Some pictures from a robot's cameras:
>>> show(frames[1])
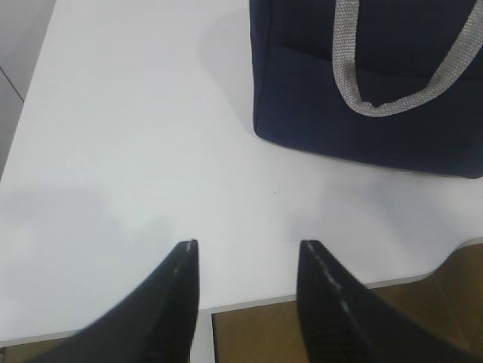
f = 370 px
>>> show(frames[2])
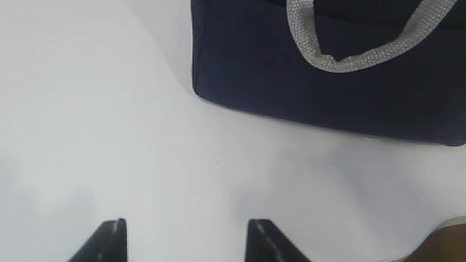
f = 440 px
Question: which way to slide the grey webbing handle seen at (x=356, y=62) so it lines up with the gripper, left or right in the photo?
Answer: left

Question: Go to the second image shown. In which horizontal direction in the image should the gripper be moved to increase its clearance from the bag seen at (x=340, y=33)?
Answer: left

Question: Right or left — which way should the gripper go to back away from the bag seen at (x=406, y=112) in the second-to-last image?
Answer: left

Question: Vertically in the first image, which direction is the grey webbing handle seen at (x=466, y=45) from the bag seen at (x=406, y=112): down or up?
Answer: up

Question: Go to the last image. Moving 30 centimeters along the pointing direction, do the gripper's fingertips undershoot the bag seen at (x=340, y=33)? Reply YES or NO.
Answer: NO

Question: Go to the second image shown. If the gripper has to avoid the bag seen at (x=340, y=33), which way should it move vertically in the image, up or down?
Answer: down

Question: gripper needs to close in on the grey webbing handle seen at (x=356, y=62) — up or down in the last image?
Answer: up

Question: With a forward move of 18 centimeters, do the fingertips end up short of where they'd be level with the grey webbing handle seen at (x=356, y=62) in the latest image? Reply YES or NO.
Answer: NO

